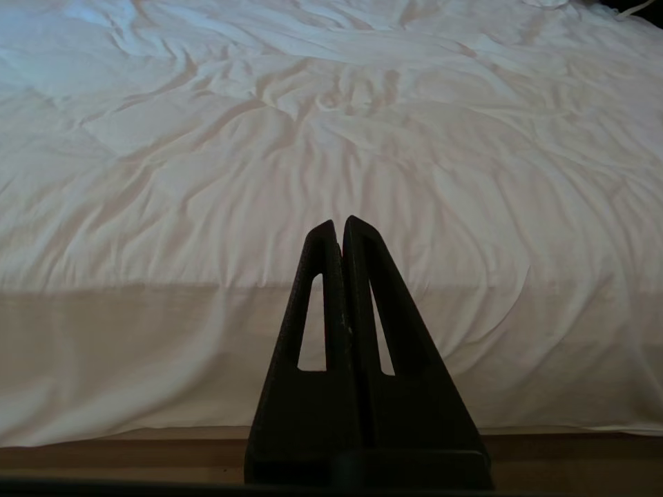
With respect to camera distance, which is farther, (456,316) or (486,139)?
(486,139)

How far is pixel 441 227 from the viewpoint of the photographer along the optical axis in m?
0.450

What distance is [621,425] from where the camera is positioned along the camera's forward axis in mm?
550

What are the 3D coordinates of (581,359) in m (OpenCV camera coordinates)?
(0.247, 0.111, 0.468)

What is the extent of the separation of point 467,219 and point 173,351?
12.41 inches

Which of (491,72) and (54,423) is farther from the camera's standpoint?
(491,72)

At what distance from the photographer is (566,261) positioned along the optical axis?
17.35 inches

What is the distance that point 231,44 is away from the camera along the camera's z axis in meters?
0.731

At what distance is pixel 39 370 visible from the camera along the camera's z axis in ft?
1.442

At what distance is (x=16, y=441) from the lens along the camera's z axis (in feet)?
1.556

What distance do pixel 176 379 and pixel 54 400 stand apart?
144 mm

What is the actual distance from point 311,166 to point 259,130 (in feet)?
0.307

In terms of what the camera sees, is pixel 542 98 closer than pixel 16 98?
No

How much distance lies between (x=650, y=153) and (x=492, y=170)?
8.41 inches

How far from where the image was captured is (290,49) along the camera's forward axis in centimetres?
73.4

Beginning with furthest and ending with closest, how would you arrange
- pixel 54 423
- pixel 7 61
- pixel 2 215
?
pixel 7 61, pixel 54 423, pixel 2 215

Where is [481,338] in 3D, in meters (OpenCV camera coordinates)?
(0.142, 0.086, 0.445)

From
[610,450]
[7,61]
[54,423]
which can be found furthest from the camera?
[610,450]

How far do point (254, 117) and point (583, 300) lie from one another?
410 mm

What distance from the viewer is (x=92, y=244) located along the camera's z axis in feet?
1.300

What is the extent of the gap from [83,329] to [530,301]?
421mm

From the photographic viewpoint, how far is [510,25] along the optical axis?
92.8 centimetres

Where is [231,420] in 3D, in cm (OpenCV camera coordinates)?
(-11.7, 19.8, 51.0)
